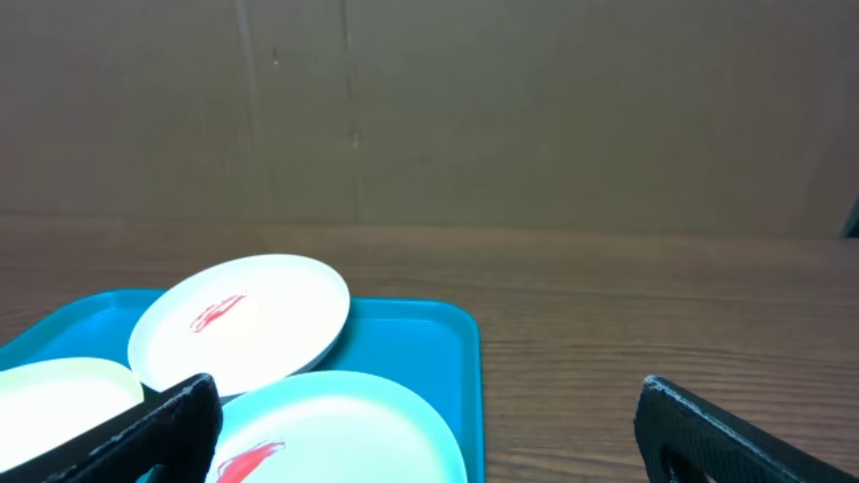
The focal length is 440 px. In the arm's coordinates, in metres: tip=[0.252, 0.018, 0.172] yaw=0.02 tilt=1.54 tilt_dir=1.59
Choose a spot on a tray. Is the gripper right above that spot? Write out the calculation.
Tray: pixel (410, 340)
Going straight down, the gripper lands: below the picture
Error right in the picture ≈ -0.018 m
Error up in the picture ≈ 0.243 m
Picture right, in the arm's axes = (cos(yaw), sin(yaw)) = (cos(0.02), sin(0.02)) = (1.000, 0.020)
Picture up, in the arm's axes = (-sin(yaw), cos(yaw)) = (-0.020, 1.000)
Move = error right · picture right + error up · picture up = -0.018 · (1.000, 0.020) + 0.243 · (-0.020, 1.000) = (-0.023, 0.243) m
New position = tip + move = (0.252, 0.018) + (-0.023, 0.243) = (0.229, 0.261) m
Distance to move = √((-0.023)² + 0.243²) = 0.244 m
Lined up (within 0.02 m)? 0.244 ≥ 0.02, so no
